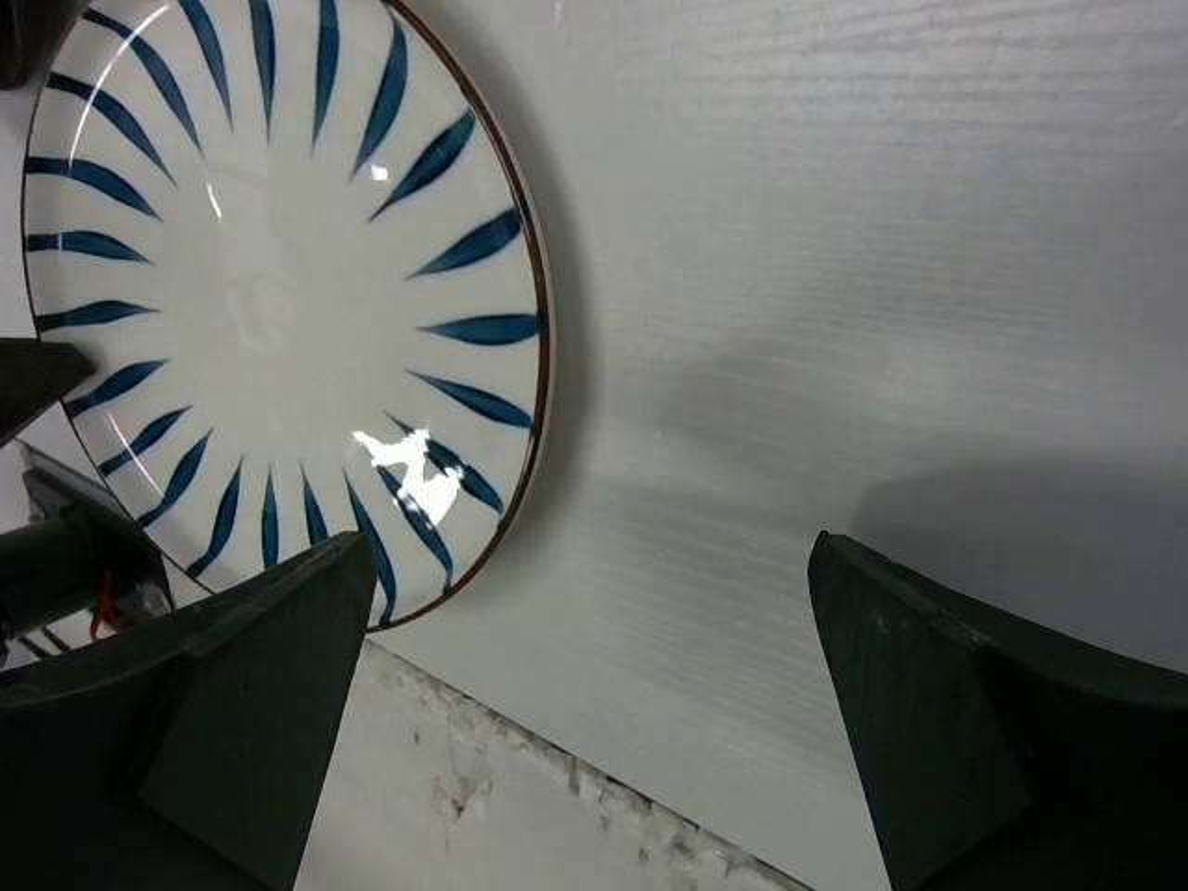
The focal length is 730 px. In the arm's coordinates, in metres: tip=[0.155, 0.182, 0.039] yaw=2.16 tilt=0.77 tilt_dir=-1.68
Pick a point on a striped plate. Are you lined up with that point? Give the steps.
Striped plate: at (283, 236)
Going straight down, the gripper lands at: (686, 478)
Offset right in the image ≈ -0.139 m
Offset up in the image ≈ 0.051 m
Image right, in the arm's axes = (cos(yaw), sin(yaw)) = (cos(2.16), sin(2.16)) = (-0.556, 0.831)
Image up, in the arm's axes = (-sin(yaw), cos(yaw)) = (-0.831, -0.556)
Move = offset right · image right + offset up · image up = -0.139 · (-0.556, 0.831) + 0.051 · (-0.831, -0.556) = (0.035, -0.144) m
New position = tip + move = (0.155, 0.182) + (0.035, -0.144) = (0.190, 0.038) m
Length of the move = √(0.035² + (-0.144)²) = 0.148 m
Lined up (within 0.02 m)? 0.148 ≥ 0.02, so no
